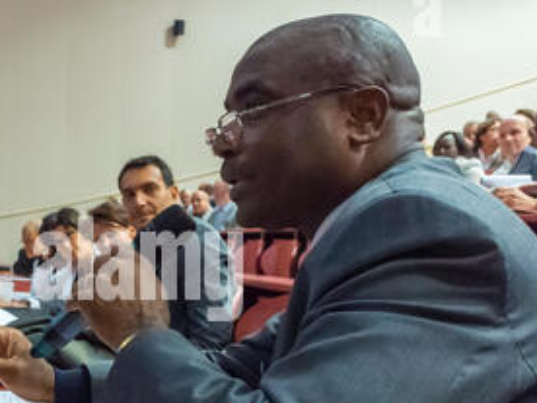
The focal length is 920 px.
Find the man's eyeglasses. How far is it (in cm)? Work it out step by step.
Position in the image: (236, 117)
Edges: (205, 139), (360, 88)
Size in pixels = √((360 − 205)² + (139 − 88)²) = 163 px
True size ≈ 16.9 cm
Distance from the camera = focal length × true size ÷ size in pixels = 920 × 16.9 ÷ 163 = 95.4 cm
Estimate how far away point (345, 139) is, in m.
0.905
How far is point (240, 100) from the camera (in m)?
0.940
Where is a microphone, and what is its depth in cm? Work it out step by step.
Position in the image: (59, 333)
Edges: (32, 357), (80, 314)
Size in pixels = √((80 − 32)² + (357 − 314)²) = 64 px
True size ≈ 8.1 cm
Distance from the camera = focal length × true size ÷ size in pixels = 920 × 8.1 ÷ 64 = 116.4 cm
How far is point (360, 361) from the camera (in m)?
0.720
